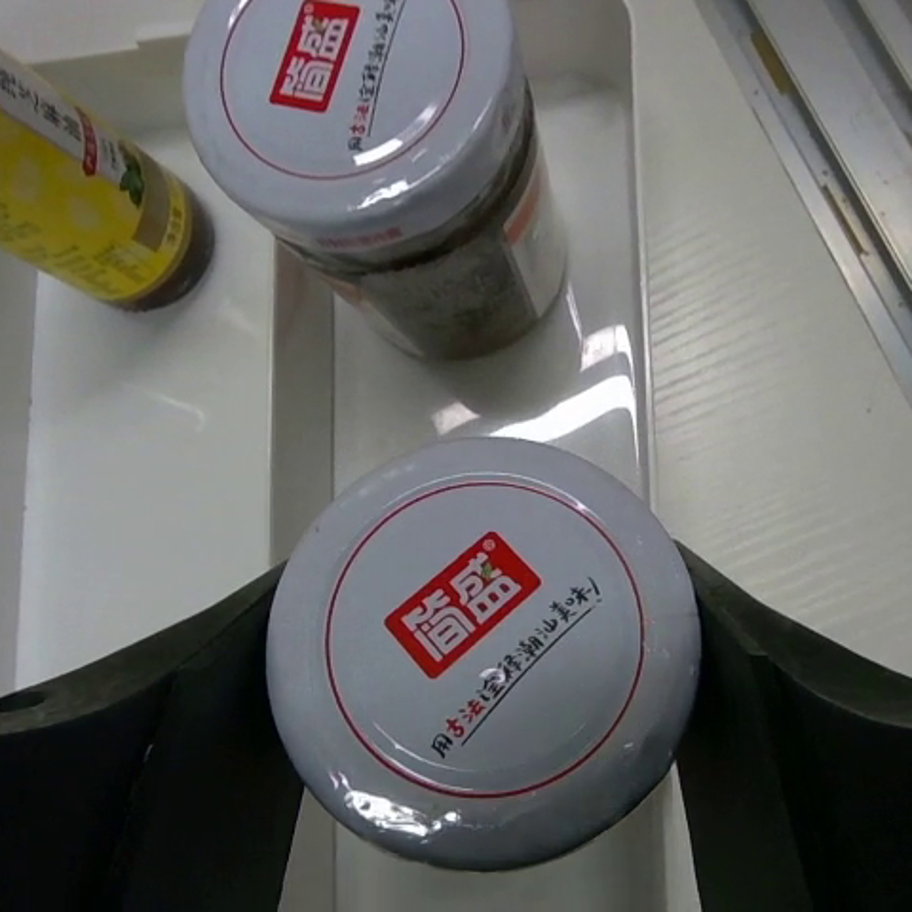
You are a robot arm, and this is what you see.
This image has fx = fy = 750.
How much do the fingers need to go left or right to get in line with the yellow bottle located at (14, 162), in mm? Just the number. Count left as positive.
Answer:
+103
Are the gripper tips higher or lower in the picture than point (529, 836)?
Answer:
higher
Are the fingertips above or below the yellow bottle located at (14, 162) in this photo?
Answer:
below
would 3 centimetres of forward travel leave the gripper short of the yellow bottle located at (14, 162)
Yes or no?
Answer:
yes
